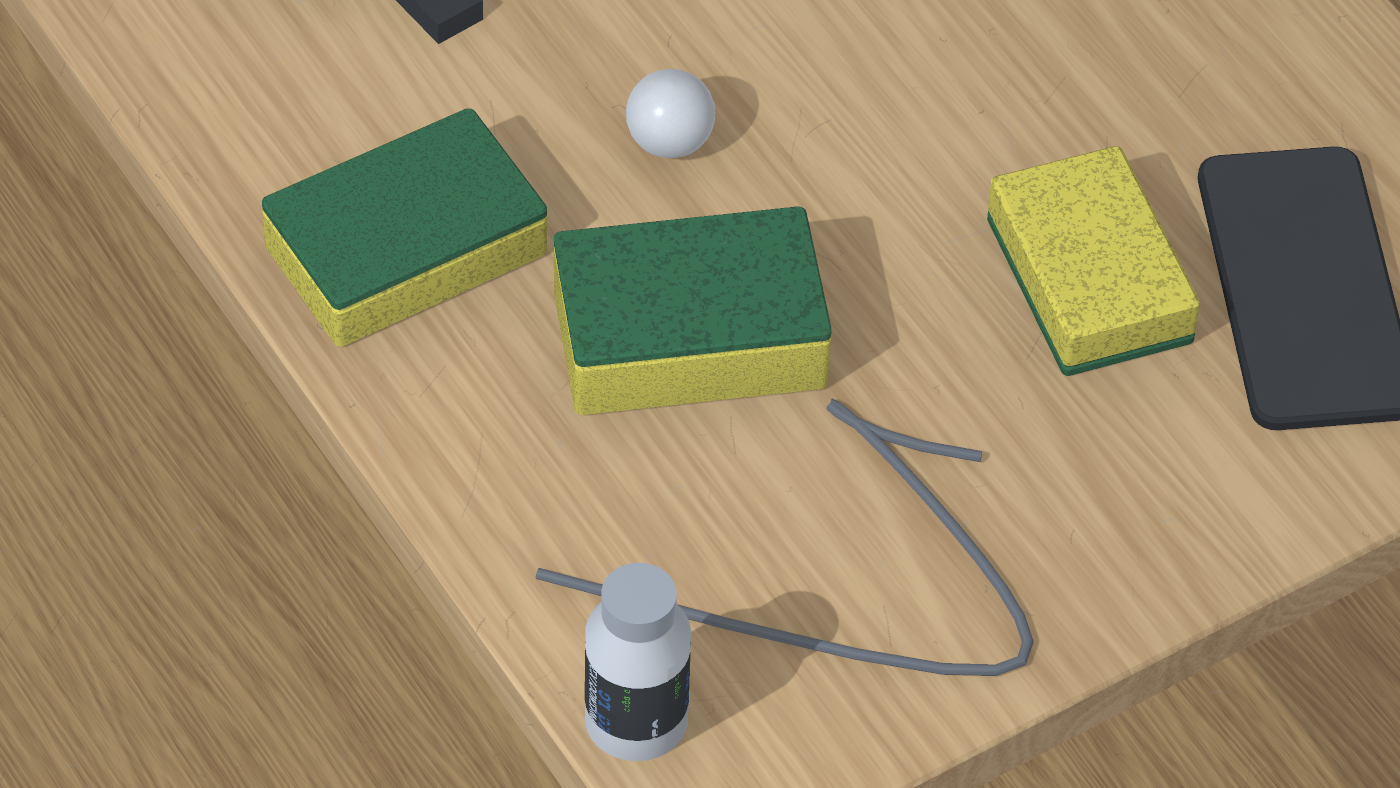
### what is distance of the phone at 1304,286 to the camera
(in feet) Roughly is fine. Reply in plain English.
Somewhere near 7 ft.

### what is distance of point 1353,524 to the camera
(in feet) Roughly is fine. Reply in plain English.
Somewhere near 7 ft.

### what is distance of the sponge at 404,226 to the camera
(in feet) Roughly is fine. Reply in plain English.
Somewhere near 7 ft.

### what is distance of the bottle at 637,665 to the camera
(in feet) Roughly is fine. Reply in plain English.
Somewhere near 7 ft.

